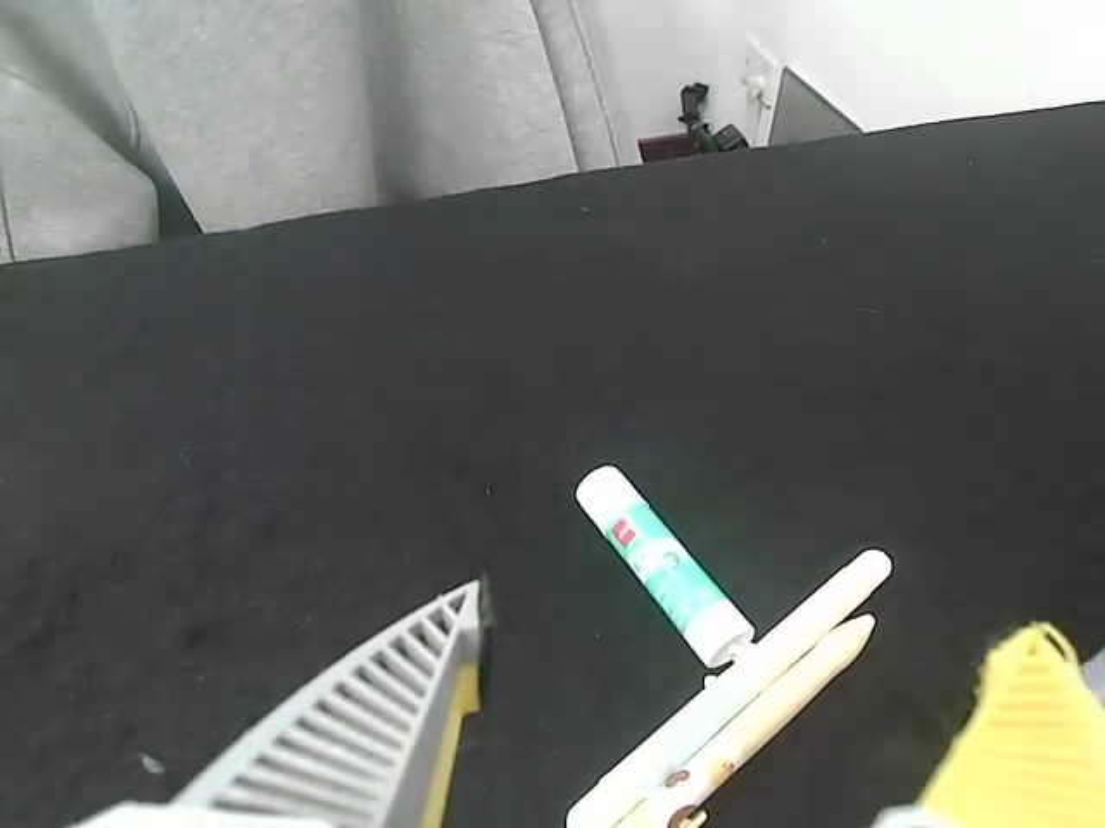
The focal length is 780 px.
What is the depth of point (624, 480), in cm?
30.0
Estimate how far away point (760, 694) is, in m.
0.241
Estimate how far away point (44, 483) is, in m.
0.315
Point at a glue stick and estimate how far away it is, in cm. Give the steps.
Location: (688, 595)
Edges: (586, 478), (734, 651)
Size in the image = √((734 − 586)² + (651 − 478)²) = 228 px
Actual size ≈ 8.2 cm
Distance from the camera = focal length × actual size / size in the image = 780 × 8.2 / 228 = 28.1 cm
